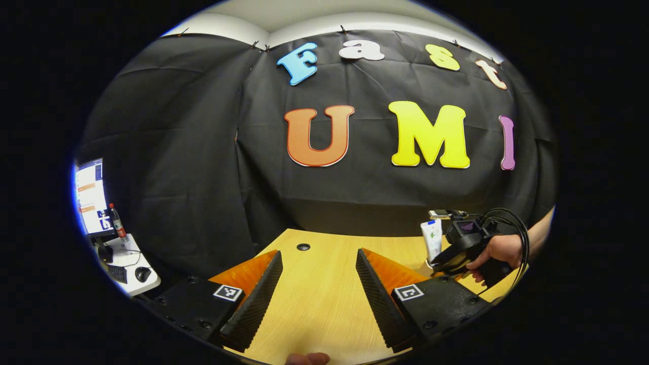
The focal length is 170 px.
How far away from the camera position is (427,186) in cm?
51.9

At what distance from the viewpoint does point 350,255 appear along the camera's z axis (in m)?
0.471

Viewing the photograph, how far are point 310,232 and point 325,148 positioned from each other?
15.57 inches

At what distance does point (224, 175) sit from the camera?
1.872ft

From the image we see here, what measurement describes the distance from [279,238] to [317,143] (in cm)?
45.7

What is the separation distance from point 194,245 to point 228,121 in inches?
23.60

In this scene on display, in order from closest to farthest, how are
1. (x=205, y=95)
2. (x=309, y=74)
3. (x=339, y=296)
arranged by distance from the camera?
(x=339, y=296), (x=205, y=95), (x=309, y=74)

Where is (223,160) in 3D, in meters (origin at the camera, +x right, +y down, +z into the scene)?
(-0.415, -0.113, 0.564)

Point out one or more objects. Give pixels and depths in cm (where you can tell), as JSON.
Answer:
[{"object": "monitor", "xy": [91, 197]}, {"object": "mouse", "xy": [143, 275]}, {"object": "toothpaste tube", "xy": [432, 238]}, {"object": "small bottle", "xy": [117, 228]}, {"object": "wooden desktop", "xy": [314, 284], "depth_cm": 34.3}]

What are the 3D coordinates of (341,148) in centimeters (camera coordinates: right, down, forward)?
(6.9, -16.0, 61.8)

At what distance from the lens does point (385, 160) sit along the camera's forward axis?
57.5 centimetres

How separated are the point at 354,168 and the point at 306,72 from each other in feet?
2.021

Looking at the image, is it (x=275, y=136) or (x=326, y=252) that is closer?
(x=326, y=252)

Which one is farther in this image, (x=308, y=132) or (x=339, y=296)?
(x=308, y=132)

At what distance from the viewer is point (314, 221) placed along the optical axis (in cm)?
65.2

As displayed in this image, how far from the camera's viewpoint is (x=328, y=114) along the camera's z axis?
627 millimetres

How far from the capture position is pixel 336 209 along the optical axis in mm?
616

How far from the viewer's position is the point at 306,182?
0.646 metres
